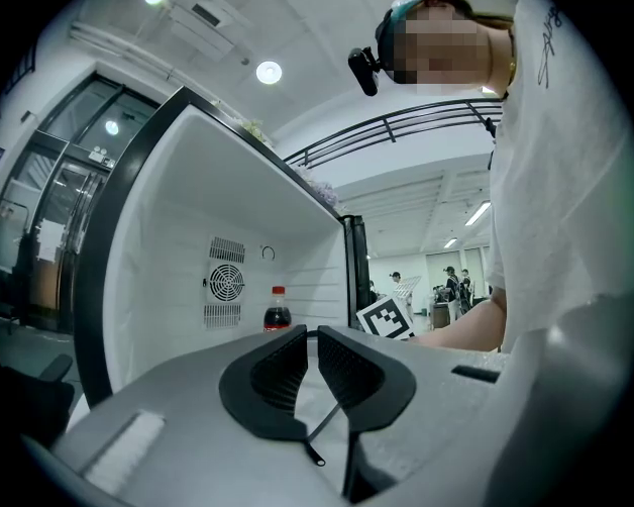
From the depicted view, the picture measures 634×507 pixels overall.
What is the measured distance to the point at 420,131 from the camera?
161.3 centimetres

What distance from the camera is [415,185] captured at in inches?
85.84

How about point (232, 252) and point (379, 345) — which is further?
point (232, 252)

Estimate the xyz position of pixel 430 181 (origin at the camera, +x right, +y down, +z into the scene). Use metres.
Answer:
(1.877, -1.193, 2.041)

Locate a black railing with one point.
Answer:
[417, 123]

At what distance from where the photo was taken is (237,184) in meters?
0.213

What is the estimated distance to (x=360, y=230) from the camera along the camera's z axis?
1.296ft

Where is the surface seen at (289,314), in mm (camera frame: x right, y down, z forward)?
(-65, 144, 340)

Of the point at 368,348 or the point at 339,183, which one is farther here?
the point at 339,183

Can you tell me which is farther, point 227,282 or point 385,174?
point 385,174

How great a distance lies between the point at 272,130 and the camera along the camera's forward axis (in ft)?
9.690

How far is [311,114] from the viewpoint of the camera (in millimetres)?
2551

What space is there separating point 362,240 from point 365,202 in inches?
105.57

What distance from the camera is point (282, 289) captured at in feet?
1.103

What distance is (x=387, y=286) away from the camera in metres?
4.628

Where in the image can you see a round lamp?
[268,73]

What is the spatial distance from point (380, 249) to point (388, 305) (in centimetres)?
498.2

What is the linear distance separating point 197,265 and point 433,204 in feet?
12.158

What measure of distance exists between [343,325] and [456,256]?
6319mm
